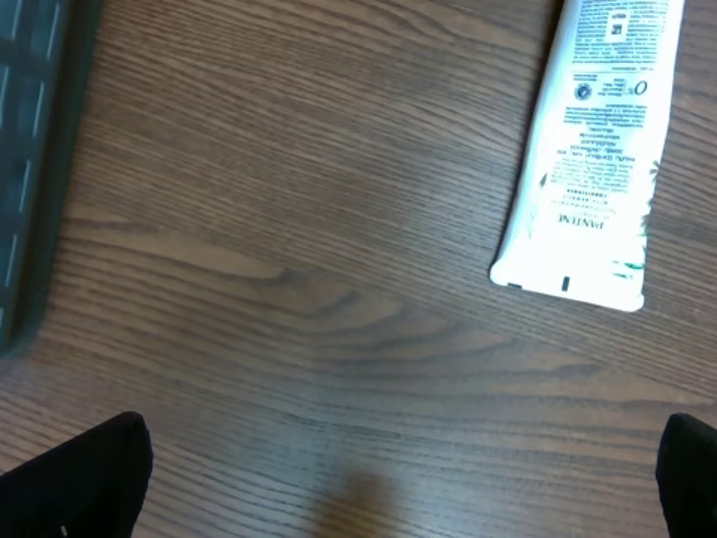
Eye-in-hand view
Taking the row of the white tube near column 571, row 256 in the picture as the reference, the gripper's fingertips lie below it.
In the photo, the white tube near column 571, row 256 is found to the right of the gripper.
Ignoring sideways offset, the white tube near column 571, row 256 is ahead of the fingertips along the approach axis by 5.8 inches.
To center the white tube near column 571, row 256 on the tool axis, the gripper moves 3.4 inches to the right and 1.1 inches down.
